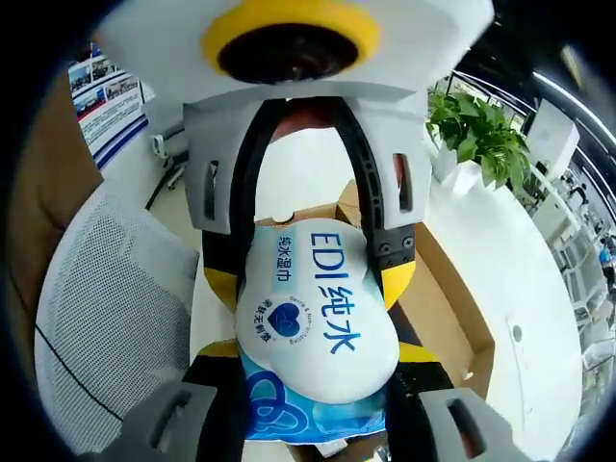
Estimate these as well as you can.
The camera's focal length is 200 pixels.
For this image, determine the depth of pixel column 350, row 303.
approximately 0.084 m
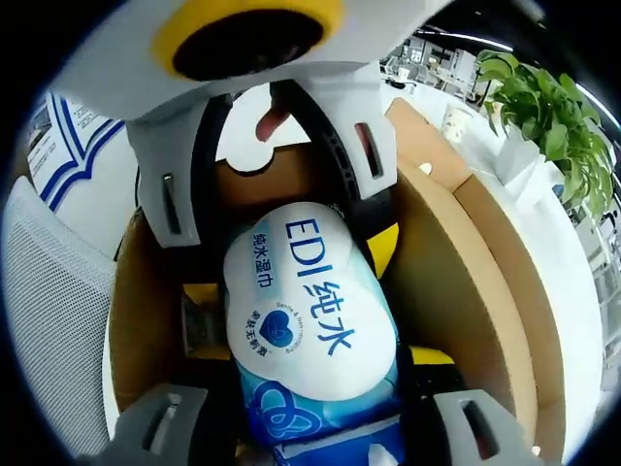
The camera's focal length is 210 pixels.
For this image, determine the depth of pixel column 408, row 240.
approximately 0.105 m
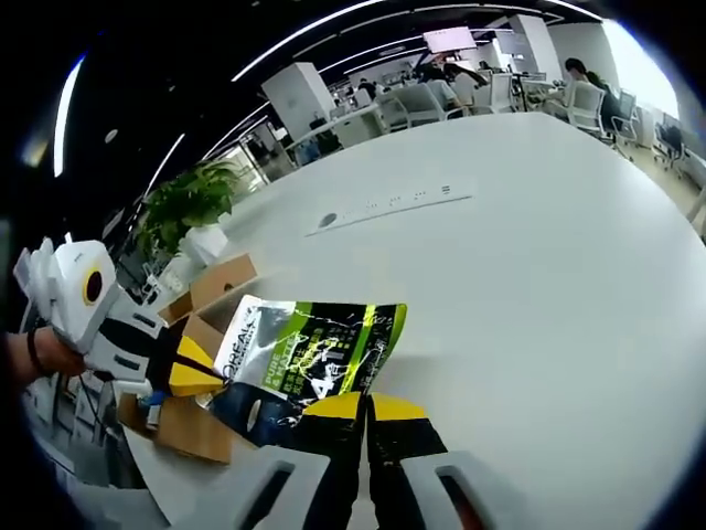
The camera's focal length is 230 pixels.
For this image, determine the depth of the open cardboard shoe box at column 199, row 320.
approximately 0.216 m
